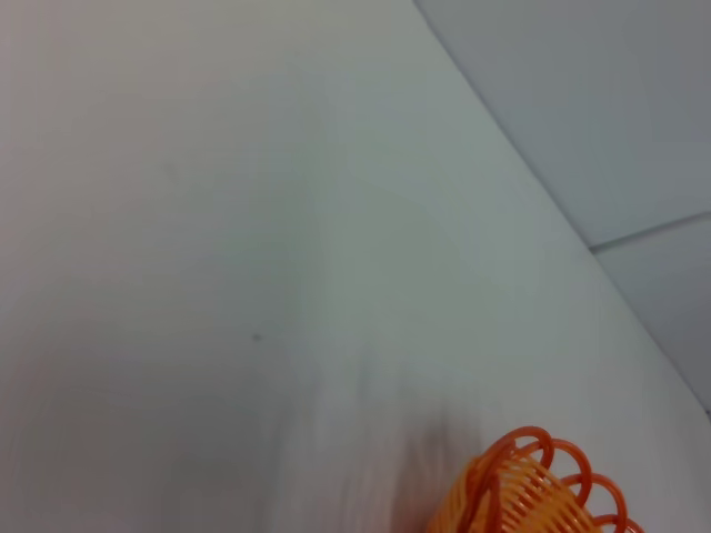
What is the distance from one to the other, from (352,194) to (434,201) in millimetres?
74

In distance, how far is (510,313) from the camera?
1.123 ft

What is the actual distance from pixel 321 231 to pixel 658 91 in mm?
277

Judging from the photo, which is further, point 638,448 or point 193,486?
point 638,448

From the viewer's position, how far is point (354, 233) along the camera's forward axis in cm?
23.7

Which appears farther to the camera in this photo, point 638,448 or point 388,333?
point 638,448

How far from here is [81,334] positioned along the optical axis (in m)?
0.134

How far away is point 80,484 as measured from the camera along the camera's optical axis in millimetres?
124

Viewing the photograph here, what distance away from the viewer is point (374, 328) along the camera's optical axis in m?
0.228

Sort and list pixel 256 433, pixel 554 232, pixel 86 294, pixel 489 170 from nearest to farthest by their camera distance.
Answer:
1. pixel 86 294
2. pixel 256 433
3. pixel 489 170
4. pixel 554 232

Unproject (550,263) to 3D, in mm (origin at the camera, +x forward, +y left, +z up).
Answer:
(432, -129, 4)

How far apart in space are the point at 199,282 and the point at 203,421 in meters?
0.034

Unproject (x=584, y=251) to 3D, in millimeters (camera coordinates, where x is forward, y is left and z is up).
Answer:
(525, -183, 14)

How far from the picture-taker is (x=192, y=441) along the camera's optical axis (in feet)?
0.488

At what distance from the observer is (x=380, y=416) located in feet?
0.701

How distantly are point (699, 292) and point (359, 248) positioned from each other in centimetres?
43.8

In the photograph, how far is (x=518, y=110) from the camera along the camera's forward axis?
16.57 inches

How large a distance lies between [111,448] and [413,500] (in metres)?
0.113

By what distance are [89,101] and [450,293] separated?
175 millimetres

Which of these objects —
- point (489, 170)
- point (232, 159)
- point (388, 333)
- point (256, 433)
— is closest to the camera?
point (256, 433)

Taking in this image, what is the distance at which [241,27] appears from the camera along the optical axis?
0.219 meters

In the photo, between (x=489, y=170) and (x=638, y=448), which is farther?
(x=638, y=448)

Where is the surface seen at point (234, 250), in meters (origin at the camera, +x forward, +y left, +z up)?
(0.181, 0.030, 0.005)
